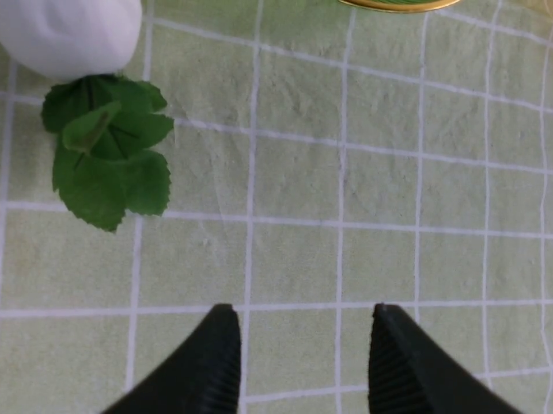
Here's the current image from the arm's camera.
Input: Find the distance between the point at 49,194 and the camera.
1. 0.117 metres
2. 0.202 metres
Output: 2
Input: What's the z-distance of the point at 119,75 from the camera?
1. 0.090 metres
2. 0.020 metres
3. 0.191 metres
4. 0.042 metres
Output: 3
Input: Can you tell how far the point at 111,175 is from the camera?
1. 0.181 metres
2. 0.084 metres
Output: 1
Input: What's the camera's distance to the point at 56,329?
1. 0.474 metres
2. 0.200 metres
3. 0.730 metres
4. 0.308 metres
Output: 2
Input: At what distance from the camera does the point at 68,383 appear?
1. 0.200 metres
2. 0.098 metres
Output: 1
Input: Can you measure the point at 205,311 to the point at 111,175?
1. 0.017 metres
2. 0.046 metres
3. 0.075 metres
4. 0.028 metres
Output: 3
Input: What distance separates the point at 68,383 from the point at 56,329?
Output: 0.021 metres
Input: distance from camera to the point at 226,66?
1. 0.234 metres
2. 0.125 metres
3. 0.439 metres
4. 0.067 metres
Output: 1
